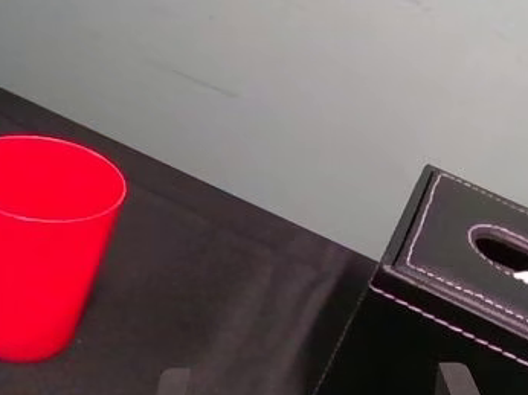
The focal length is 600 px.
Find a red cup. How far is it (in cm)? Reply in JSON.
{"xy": [41, 199], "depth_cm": 27.2}
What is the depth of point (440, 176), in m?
0.324
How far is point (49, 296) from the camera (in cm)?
23.2
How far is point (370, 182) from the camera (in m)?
0.707
